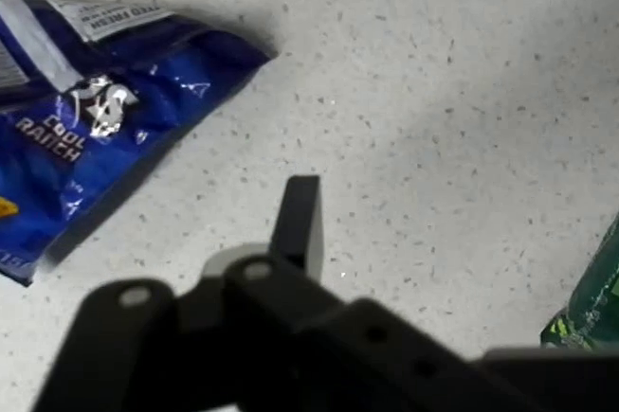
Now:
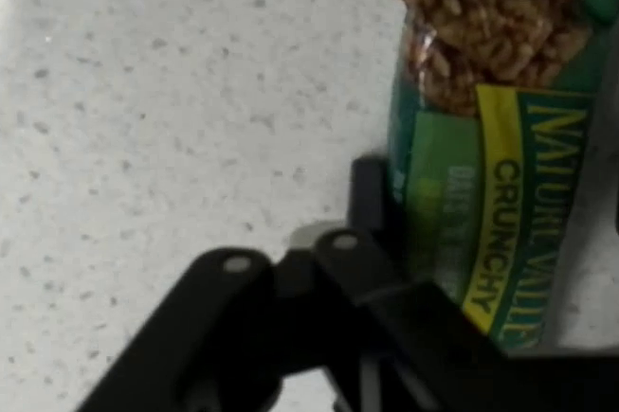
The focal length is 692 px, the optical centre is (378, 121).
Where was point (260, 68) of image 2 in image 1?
[571, 133]
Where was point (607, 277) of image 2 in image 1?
out of view
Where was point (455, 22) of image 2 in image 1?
out of view
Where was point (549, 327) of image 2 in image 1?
out of view
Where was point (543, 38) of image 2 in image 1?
out of view
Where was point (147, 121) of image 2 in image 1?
[497, 149]
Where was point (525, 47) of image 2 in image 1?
out of view
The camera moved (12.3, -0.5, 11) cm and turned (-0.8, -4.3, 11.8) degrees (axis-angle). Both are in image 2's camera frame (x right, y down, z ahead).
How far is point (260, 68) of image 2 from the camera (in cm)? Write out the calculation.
Same point in image 1: (571, 133)
Lens distortion: small
Corrected for the turn = (571, 133) rotated by (0.8, 4.3, -11.8) degrees = (625, 77)
Disparity in x = 625 - 260 = 365 px
Pixels from centre = 625 - 378 = 247 px
Depth = (focal length * move right - pixels from centre * move ahead) / disparity = (692 * 12.3 - 247 * 11) / 365 = (8511.6 - 2717) / 365 = 5794.6 / 365 = 15.9 cm
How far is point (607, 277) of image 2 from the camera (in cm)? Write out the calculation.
Same point in image 1: out of view, so can't triangulate
Estimated depth: about 17.6 cm
